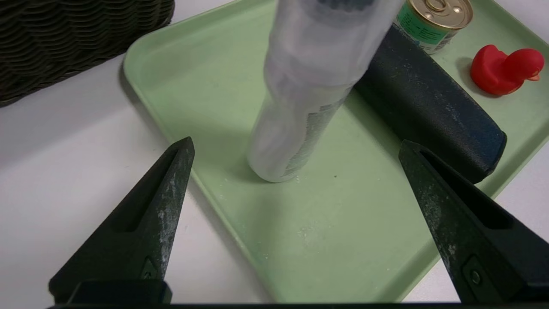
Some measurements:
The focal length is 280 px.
closer to camera: the upright bottle at (300, 107) or the surface at (83, 43)? Reply in plain English. The upright bottle at (300, 107) is closest.
What's the depth of the surface at (96, 268) in this frame? Reply in plain English. Estimated at 2.5 inches.
distance from the surface at (357, 276) to the upright bottle at (300, 107)? Reply in plain English. Roughly 5.1 inches.
Compute the depth of the surface at (320, 224) in camera coordinates. Reply in plain English. Around 7.7 inches.
How far does the surface at (357, 276) lie from the point of view of this shot? Reply in plain English. It's about 7.3 inches away.
Please tell me the depth of the surface at (439, 146) as seen from the camera. Reply in plain English. Looks like 7.8 inches.
Let me check the distance from the surface at (96, 268) to the surface at (320, 224). Reply in plain English. Looks like 6.0 inches.
